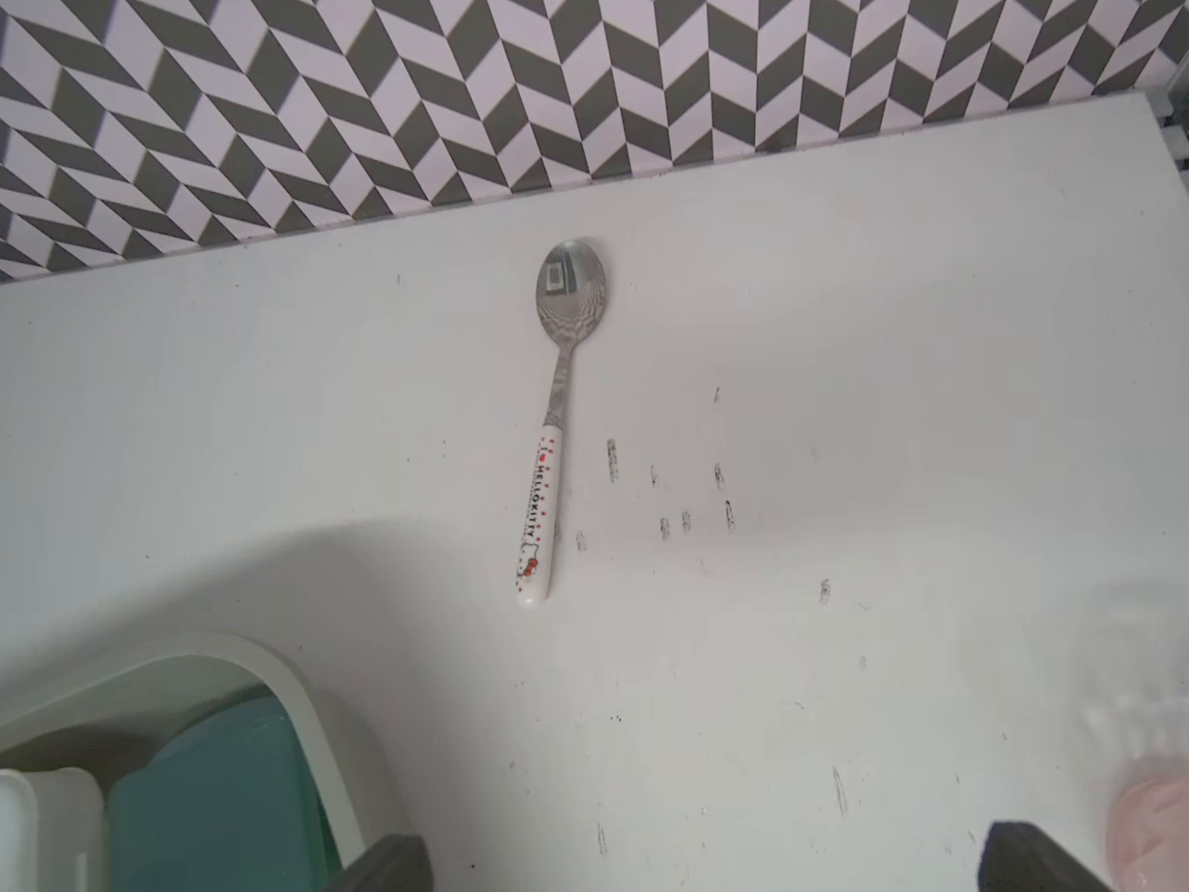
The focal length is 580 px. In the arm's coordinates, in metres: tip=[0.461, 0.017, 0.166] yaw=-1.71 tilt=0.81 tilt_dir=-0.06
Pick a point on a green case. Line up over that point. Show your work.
Green case: pixel (220, 820)
Going straight down, the gripper lands at: (698, 779)
Offset right in the picture ≈ -0.169 m
Offset up in the picture ≈ -0.014 m
Picture right, in the arm's axes = (cos(yaw), sin(yaw)) = (cos(-1.71), sin(-1.71)) = (-0.139, -0.990)
Picture up, in the arm's axes = (-sin(yaw), cos(yaw)) = (0.990, -0.139)
Move = offset right × picture right + offset up × picture up = -0.169 × (-0.139, -0.990) + (-0.014) × (0.990, -0.139) = (0.010, 0.169) m
Goal = tip + move = (0.461, 0.017) + (0.010, 0.169) = (0.471, 0.186) m
Distance to move = √(0.010² + 0.169²) = 0.169 m
Lined up before the move (within 0.02 m)? 0.169 ≥ 0.02, so no
